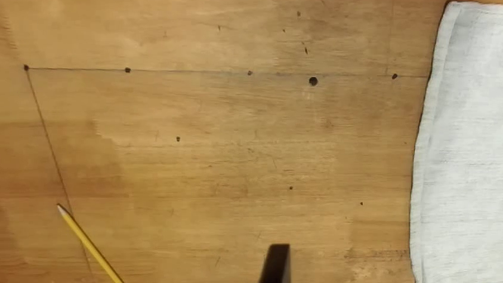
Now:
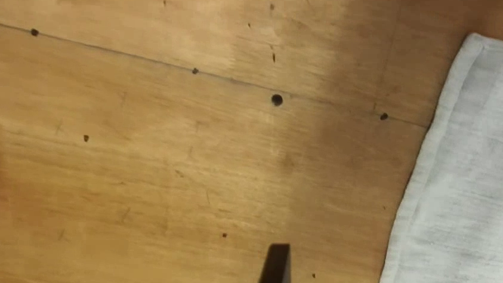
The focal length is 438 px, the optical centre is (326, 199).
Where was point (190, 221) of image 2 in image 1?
[264, 183]
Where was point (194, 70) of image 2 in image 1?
[249, 72]
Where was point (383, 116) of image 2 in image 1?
[394, 76]
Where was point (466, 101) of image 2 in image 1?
[454, 52]
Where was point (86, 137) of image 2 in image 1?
[178, 138]
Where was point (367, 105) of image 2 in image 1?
[381, 71]
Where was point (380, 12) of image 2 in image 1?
[379, 0]
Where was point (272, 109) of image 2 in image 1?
[311, 88]
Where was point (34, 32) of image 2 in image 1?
[128, 70]
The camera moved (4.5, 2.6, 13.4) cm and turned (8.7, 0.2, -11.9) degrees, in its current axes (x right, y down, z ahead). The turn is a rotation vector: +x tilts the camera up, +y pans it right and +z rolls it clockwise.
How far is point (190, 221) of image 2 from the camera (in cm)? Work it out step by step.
Match in image 1: (264, 183)
Lens distortion: small
With the camera's turn undone = (264, 183) rotated by (-8.7, -0.2, 11.9) degrees = (260, 237)
Shift in x = 260 - 190 = 70 px
Pixels from centre = 260 - 326 = -66 px
Depth = (focal length × move right - pixels from centre × move ahead) / shift = (438 × 4.5 - (-66) × 13.4) / 70 = (1971 - (-884.4)) / 70 = 2855.4 / 70 = 40.8 cm
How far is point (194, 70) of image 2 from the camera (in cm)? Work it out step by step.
Match in image 1: (249, 72)
Lens distortion: small
With the camera's turn undone = (249, 72) rotated by (-8.7, -0.2, 11.9) degrees = (270, 128)
Shift in x = 270 - 194 = 76 px
Pixels from centre = 270 - 326 = -56 px
Depth = (focal length × move right - pixels from centre × move ahead) / shift = (438 × 4.5 - (-56) × 13.4) / 76 = (1971 - (-750.4)) / 76 = 2721.4 / 76 = 35.8 cm
